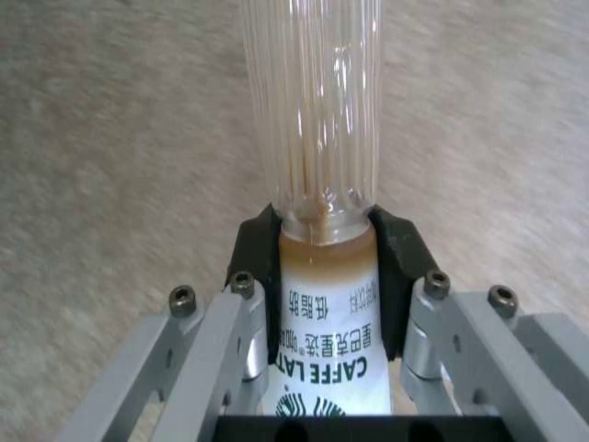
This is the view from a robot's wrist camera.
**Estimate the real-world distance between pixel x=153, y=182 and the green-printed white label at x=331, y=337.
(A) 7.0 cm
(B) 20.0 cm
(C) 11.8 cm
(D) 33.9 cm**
C

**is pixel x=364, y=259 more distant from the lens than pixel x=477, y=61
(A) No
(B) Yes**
A

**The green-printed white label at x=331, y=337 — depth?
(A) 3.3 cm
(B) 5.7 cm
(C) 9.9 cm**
C

